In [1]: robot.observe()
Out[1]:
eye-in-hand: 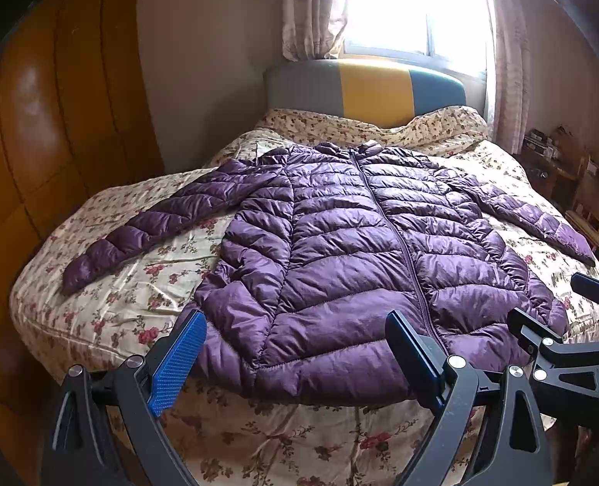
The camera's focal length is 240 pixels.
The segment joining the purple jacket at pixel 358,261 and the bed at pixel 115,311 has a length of 32.5 cm.
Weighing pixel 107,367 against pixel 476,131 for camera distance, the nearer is pixel 107,367.
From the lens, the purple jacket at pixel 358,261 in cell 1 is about 25.3 cm away.
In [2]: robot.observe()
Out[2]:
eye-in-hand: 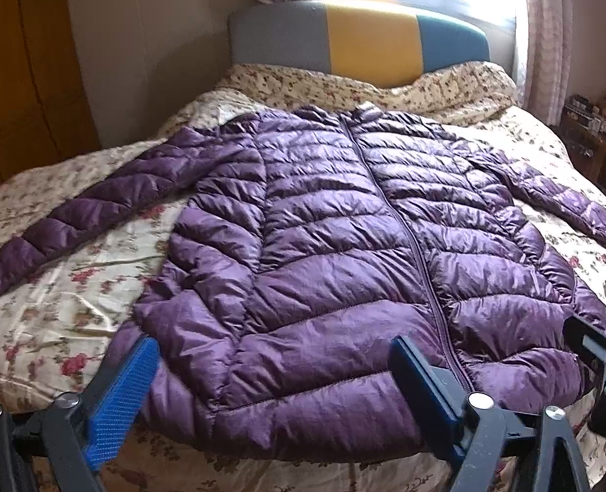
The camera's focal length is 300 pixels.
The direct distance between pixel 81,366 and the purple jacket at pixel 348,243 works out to 25.8 cm.
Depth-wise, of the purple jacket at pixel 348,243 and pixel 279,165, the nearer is the purple jacket at pixel 348,243.
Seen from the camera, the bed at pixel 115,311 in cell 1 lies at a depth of 24.7 cm.
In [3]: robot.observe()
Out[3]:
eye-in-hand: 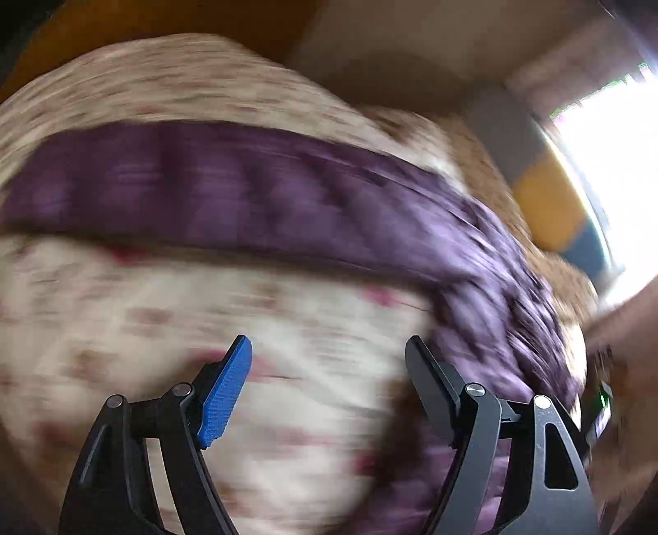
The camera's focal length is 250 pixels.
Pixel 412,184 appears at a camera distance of 24.1 cm.
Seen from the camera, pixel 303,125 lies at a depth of 26.9 cm.
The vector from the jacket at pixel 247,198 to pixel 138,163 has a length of 8.6 cm.
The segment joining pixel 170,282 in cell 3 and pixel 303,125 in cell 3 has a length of 24.1 cm.
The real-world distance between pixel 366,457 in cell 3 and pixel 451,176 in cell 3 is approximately 63.4 cm.
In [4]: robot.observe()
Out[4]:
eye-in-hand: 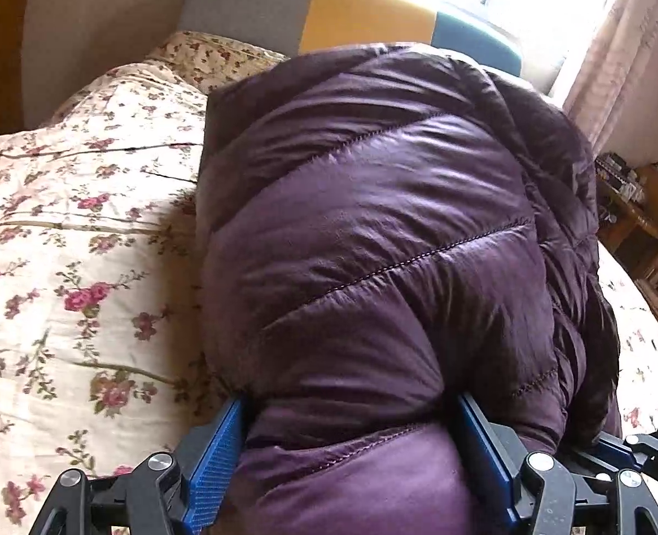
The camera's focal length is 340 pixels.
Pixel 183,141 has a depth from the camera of 33.1 cm.
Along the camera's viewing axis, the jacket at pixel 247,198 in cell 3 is 15.8 cm out.
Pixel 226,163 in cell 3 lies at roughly 15.9 cm from the camera.
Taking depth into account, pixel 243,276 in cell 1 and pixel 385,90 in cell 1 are 118.1 cm apart.
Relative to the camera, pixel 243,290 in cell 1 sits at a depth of 23.3 cm.
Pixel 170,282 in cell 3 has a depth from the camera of 13.0 cm.
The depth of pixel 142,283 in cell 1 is 28.6 cm.
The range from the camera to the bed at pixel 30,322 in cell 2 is 21.9 cm.
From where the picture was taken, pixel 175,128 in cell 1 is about 143.6 cm away.
